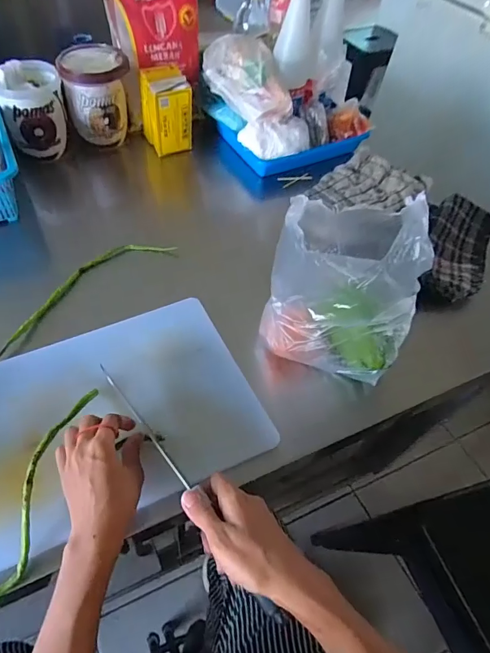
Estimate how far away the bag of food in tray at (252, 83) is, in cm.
72.7
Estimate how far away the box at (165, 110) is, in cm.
77.4
